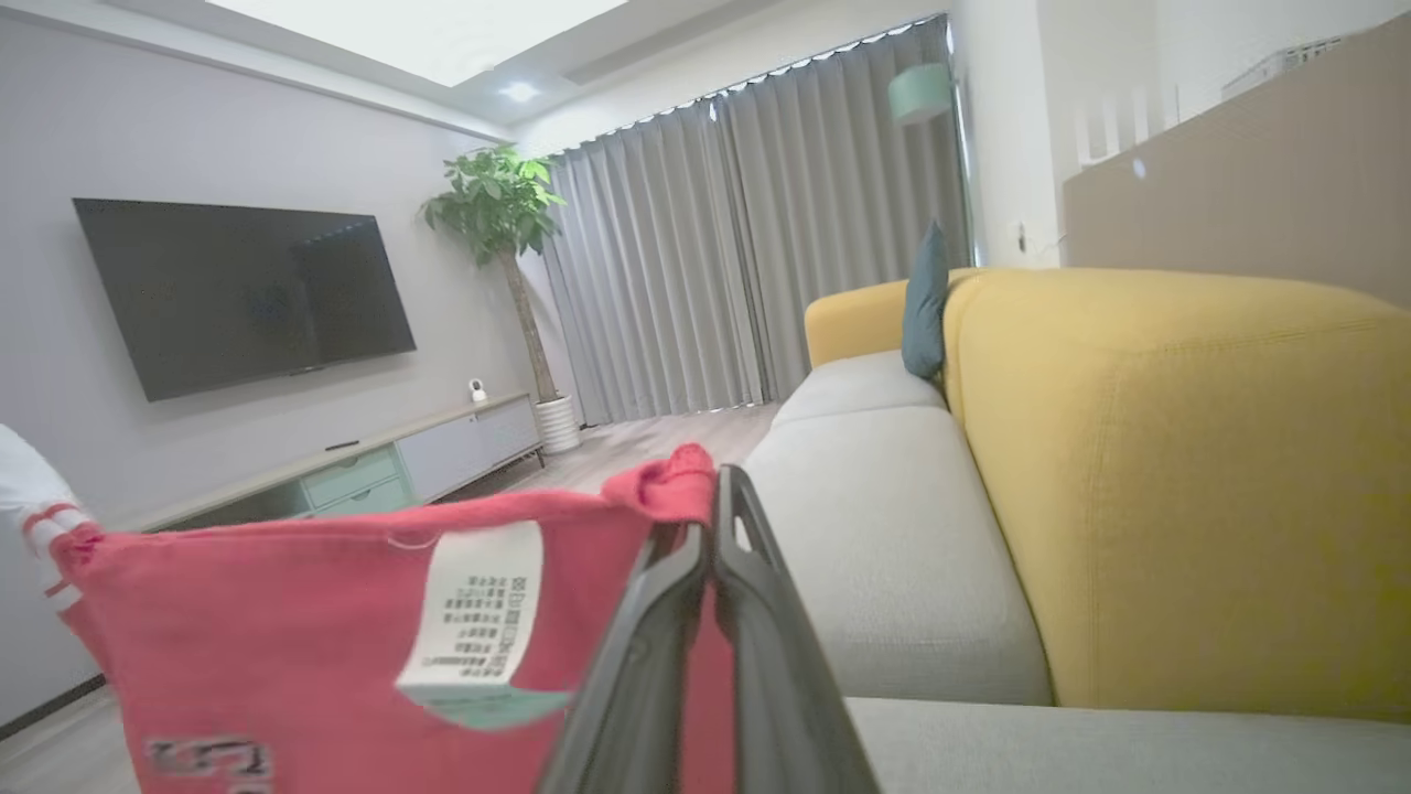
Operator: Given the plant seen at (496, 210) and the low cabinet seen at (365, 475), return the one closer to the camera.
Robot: low cabinet
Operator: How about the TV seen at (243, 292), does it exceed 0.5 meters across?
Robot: yes
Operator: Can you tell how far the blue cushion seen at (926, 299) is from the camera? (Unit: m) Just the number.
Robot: 1.75
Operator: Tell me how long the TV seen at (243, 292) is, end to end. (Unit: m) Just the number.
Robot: 1.23
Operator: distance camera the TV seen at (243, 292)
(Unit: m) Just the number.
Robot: 2.23
